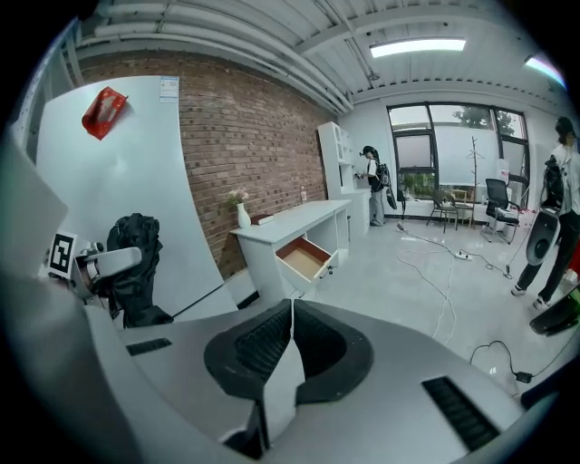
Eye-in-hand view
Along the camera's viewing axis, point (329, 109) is 8 feet out.
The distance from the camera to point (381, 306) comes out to 3 feet.
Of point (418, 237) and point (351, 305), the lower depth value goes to point (351, 305).
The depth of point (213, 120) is 3 feet.
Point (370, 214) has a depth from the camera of 9 feet.
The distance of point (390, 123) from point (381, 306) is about 11 feet.
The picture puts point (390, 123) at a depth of 7 feet.
